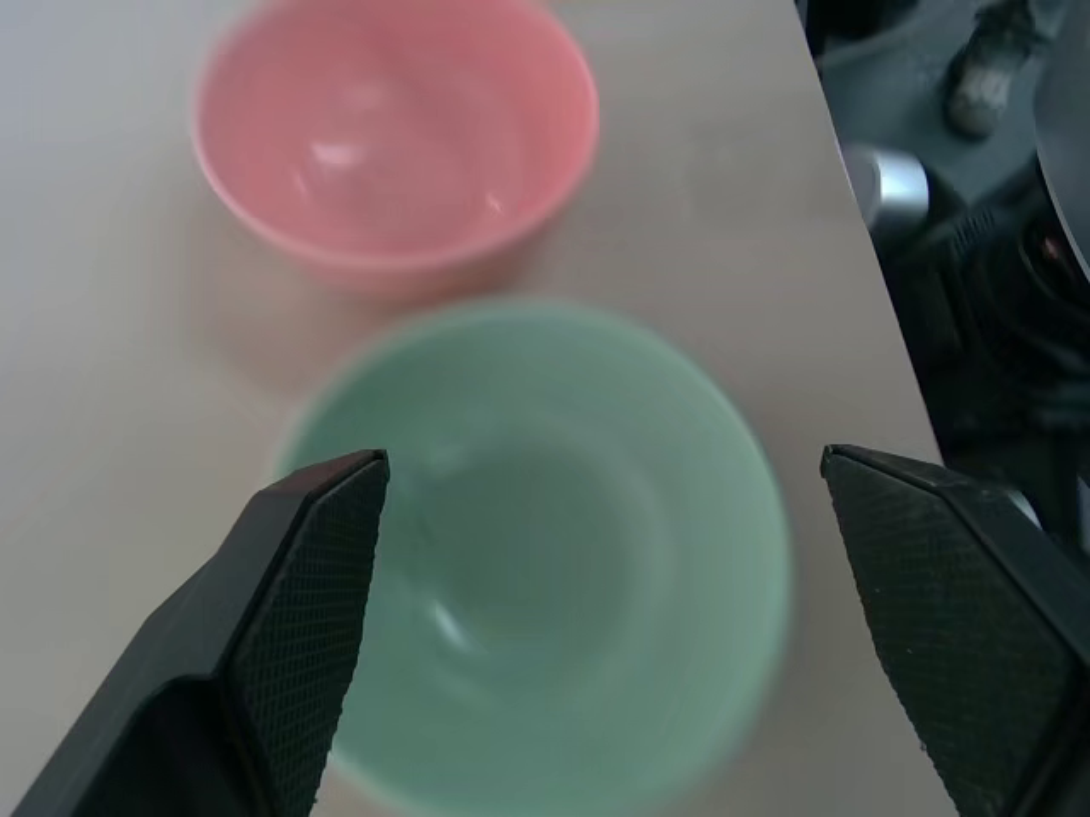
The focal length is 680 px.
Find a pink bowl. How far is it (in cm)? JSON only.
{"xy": [395, 140], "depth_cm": 26.9}
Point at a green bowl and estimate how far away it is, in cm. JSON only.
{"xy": [581, 603], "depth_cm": 20.7}
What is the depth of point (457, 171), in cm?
26.5
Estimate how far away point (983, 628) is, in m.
0.067
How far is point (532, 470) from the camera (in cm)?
22.0
